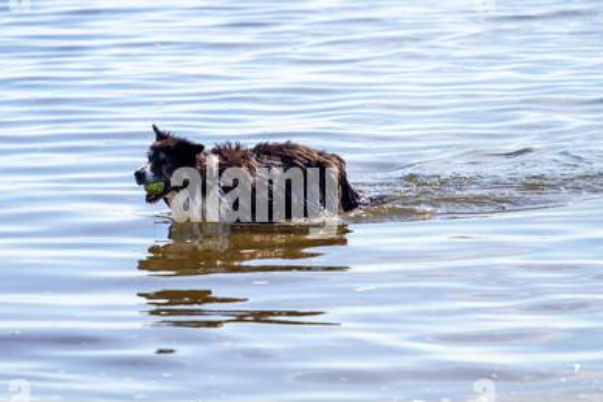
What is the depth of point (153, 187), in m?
10.898
